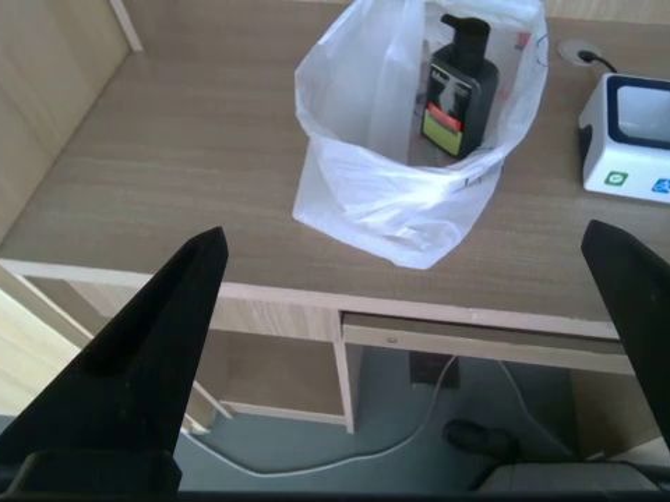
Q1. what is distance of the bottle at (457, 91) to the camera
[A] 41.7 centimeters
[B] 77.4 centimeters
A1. A

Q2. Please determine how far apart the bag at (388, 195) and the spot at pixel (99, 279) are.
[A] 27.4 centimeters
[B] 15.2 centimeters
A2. A

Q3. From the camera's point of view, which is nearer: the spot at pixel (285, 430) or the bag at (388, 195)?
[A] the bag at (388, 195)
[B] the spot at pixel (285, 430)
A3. A

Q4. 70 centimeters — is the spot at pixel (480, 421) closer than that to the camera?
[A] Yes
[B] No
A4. B

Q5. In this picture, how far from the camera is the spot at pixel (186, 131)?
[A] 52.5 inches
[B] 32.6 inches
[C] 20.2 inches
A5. C

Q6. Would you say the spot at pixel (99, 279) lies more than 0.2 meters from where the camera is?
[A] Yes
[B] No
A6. A

